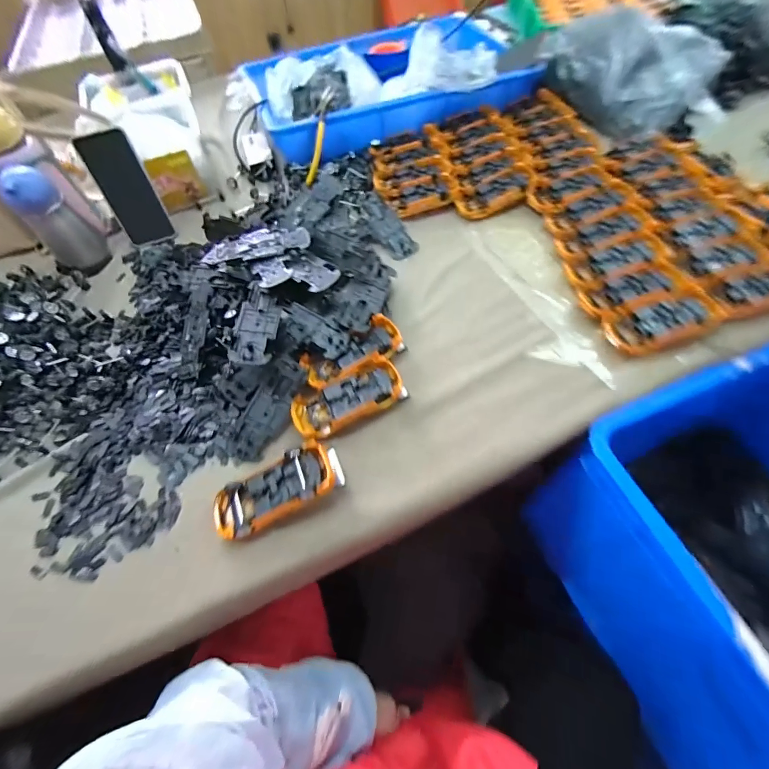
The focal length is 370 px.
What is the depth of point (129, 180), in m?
0.592
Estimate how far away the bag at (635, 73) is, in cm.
68.7
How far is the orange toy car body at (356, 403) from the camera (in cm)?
44.2
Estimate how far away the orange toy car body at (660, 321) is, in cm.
45.7
